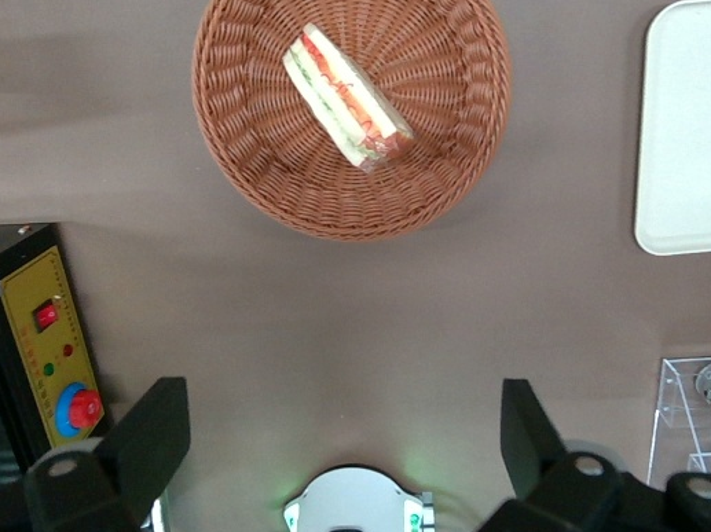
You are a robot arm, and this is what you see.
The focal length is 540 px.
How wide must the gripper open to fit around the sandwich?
5 centimetres

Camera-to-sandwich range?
45 centimetres

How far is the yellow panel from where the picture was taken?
56 centimetres

